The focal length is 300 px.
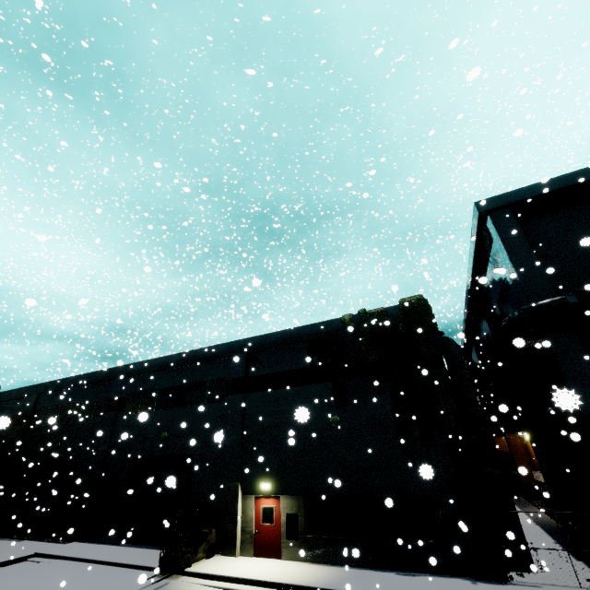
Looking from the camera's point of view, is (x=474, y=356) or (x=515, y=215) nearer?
(x=515, y=215)

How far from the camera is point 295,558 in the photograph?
515 inches

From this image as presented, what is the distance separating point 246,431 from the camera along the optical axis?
54.4 feet

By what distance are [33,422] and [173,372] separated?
1561 centimetres

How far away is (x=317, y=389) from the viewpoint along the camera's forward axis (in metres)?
15.9

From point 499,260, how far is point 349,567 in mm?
17446

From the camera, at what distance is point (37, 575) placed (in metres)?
13.7

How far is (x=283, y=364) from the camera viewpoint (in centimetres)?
1736

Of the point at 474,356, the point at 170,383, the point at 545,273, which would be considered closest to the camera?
the point at 545,273

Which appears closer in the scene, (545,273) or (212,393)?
(545,273)

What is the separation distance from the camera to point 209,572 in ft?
40.0

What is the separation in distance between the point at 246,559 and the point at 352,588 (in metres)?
5.92

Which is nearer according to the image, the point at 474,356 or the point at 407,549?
the point at 407,549

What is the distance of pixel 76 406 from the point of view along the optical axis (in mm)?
24047

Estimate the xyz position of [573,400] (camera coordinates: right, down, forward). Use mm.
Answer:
(2297, 869, 2430)

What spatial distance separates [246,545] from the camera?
14156mm

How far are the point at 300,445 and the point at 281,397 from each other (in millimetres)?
2661

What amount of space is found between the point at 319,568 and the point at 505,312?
18.0 metres

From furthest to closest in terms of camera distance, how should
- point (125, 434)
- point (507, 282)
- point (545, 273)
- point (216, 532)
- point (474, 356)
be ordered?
point (474, 356) → point (507, 282) → point (216, 532) → point (545, 273) → point (125, 434)

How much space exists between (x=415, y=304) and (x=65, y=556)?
73.5 ft

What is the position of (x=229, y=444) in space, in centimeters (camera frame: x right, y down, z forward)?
(-368, 837, 1648)

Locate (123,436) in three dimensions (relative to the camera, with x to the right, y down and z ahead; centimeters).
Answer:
(-424, 351, 731)

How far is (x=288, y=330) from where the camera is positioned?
1795 centimetres
